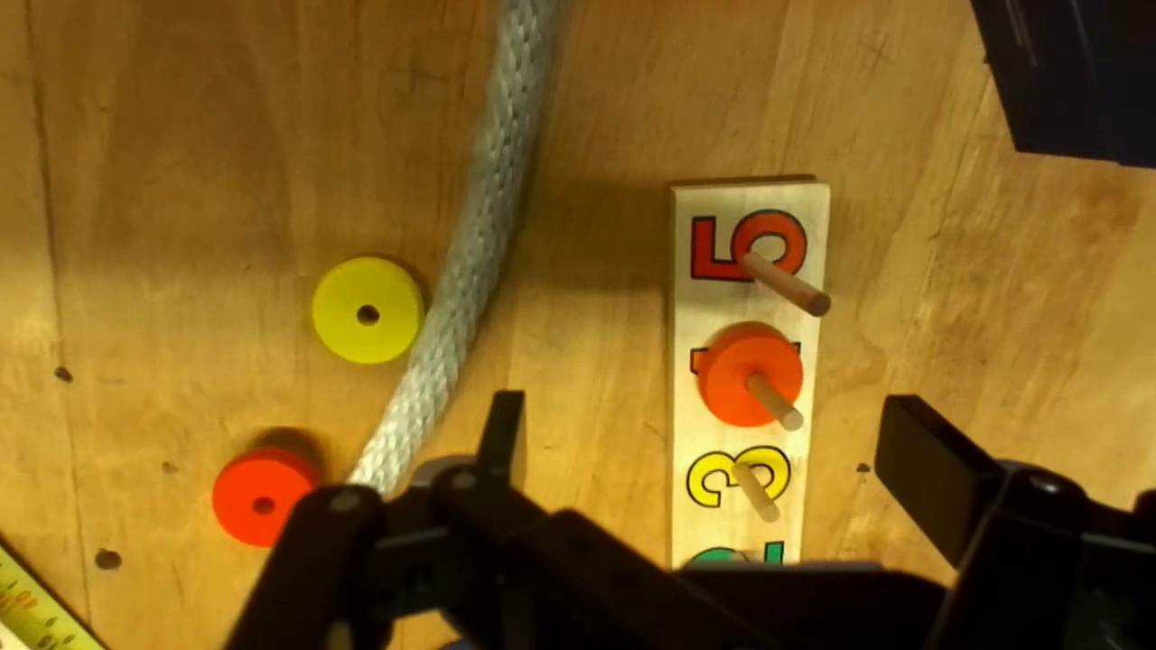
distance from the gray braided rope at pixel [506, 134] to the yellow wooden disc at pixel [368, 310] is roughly 3 inches
